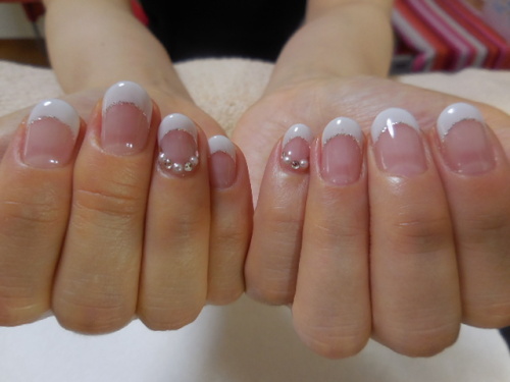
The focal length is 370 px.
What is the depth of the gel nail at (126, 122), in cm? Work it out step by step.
Edges: (126, 81), (126, 154)
Actual size ≈ 1.8 cm
Size in pixels = 154 - 81 = 73 px
Depth = focal length · actual size / size in pixels = 370 · 1.8 / 73 = 9.1 cm
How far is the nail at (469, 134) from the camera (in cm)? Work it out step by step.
Edges: (453, 103), (475, 175)
Actual size ≈ 1.9 cm
Size in pixels = √((475 - 453)² + (175 - 103)²) = 75 px
Depth = focal length · actual size / size in pixels = 370 · 1.9 / 75 = 9.4 cm
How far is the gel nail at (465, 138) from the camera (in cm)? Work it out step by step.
Edges: (453, 103), (476, 175)
Actual size ≈ 1.9 cm
Size in pixels = √((476 - 453)² + (175 - 103)²) = 76 px
Depth = focal length · actual size / size in pixels = 370 · 1.9 / 76 = 9.2 cm
